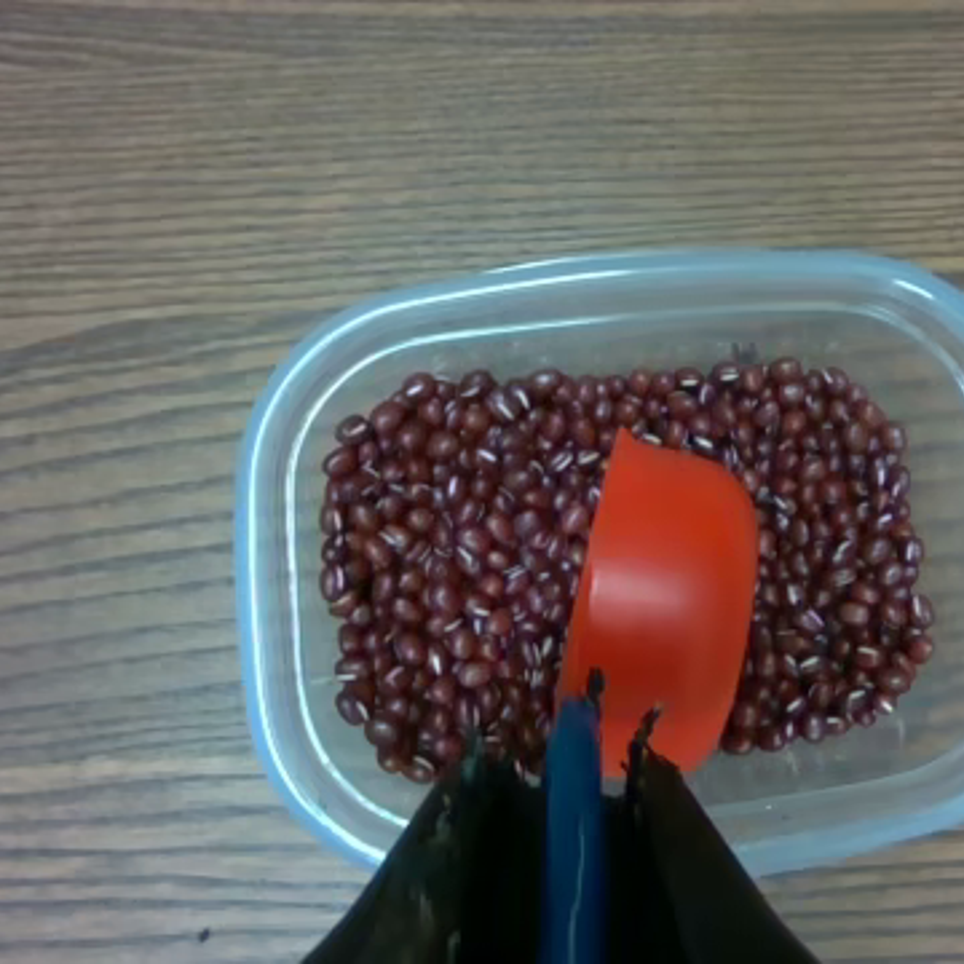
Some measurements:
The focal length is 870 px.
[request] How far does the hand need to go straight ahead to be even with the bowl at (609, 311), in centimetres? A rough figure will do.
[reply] 10 centimetres along the approach axis.
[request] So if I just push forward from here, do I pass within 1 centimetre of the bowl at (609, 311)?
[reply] Nope
